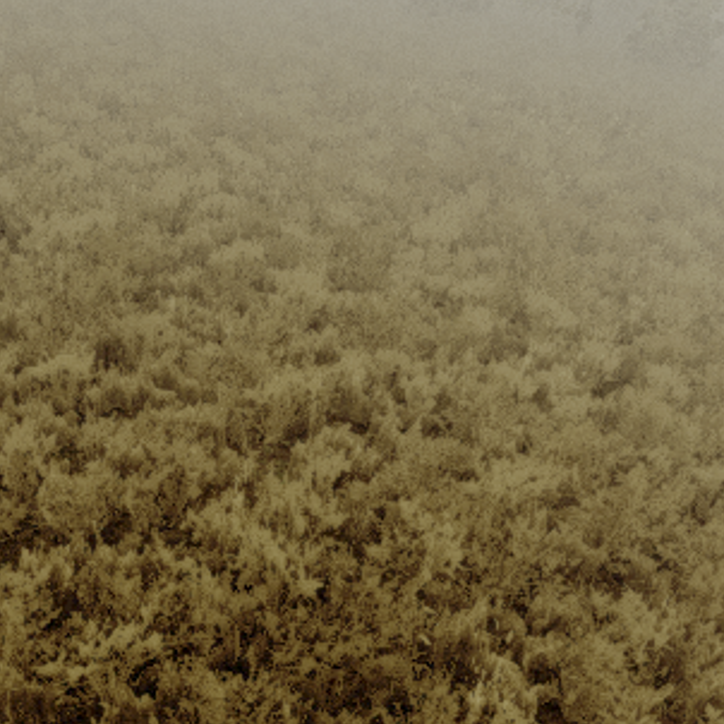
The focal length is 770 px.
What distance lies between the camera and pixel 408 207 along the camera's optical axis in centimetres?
1109

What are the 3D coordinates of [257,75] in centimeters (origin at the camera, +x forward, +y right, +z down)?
(1708, -237, -598)

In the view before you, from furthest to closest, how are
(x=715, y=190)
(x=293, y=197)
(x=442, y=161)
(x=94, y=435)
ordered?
(x=715, y=190) > (x=442, y=161) > (x=293, y=197) > (x=94, y=435)

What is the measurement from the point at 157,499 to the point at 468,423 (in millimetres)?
2743

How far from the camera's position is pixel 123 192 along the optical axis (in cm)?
990

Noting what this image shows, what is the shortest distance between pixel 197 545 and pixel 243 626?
3.72ft

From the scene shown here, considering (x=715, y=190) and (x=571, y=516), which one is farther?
(x=715, y=190)

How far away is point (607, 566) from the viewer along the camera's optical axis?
18.2 ft

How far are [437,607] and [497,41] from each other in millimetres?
26526

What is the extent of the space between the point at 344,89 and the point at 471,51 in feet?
35.1

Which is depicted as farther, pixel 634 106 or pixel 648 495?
pixel 634 106

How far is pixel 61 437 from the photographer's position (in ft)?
18.0

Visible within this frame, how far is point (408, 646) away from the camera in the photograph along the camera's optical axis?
168 inches

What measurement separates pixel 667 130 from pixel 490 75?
18.2ft

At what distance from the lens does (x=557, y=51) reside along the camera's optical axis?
2780cm

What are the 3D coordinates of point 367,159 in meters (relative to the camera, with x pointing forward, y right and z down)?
(12.94, -0.03, -3.14)

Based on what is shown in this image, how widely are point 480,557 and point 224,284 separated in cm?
419

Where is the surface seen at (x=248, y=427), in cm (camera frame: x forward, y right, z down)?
(605, -93, 54)

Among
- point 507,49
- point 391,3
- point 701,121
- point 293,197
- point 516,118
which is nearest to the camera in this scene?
point 293,197

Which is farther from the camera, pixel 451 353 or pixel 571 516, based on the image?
pixel 451 353

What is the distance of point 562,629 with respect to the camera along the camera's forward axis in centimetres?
502

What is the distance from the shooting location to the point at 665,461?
21.1ft
